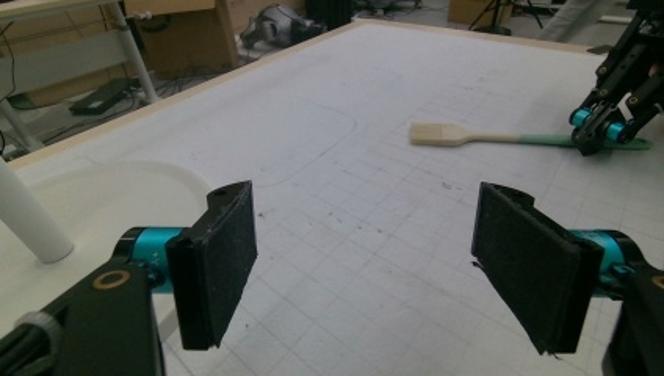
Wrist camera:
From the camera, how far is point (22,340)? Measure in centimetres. 6 centimetres.
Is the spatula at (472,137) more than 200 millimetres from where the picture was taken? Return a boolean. True
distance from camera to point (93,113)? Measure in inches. 75 inches.
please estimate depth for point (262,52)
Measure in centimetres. 246 centimetres.
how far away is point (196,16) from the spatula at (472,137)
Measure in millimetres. 2227 millimetres.
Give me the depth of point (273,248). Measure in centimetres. 23 centimetres.
